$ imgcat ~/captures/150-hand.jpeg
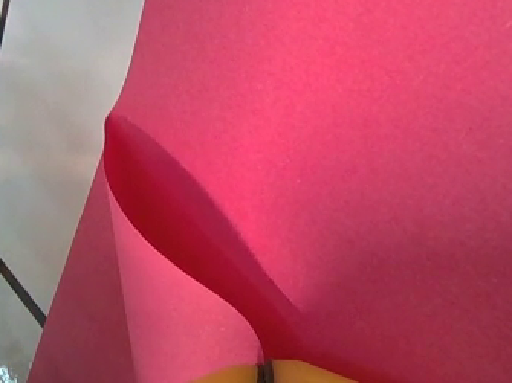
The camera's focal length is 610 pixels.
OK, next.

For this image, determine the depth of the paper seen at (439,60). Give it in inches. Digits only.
3.0
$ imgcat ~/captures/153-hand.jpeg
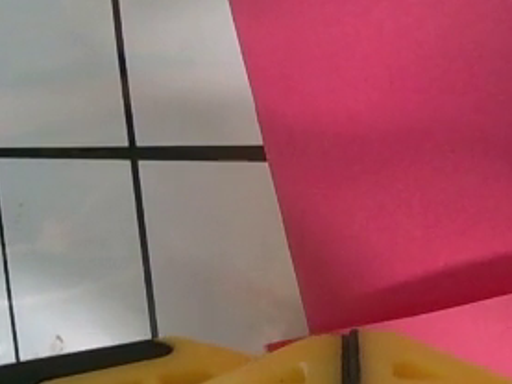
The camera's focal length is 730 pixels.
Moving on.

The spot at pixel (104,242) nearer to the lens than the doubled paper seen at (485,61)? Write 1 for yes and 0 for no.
0
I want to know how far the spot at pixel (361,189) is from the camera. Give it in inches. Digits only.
5.9
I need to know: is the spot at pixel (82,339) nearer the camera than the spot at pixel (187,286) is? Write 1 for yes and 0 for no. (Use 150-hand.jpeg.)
0
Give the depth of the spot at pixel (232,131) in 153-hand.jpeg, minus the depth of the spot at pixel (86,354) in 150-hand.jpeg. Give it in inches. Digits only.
1.7
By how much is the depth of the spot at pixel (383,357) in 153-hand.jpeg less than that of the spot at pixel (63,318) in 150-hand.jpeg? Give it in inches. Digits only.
2.5
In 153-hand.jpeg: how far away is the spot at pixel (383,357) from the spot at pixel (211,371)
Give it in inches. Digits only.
2.9
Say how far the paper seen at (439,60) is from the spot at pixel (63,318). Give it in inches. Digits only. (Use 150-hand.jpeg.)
4.3
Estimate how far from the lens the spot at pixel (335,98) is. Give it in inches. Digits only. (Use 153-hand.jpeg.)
5.9
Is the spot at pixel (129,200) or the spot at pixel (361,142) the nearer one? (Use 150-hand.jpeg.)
spot at pixel (361,142)
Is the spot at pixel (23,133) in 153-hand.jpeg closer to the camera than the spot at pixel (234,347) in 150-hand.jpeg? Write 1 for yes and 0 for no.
0
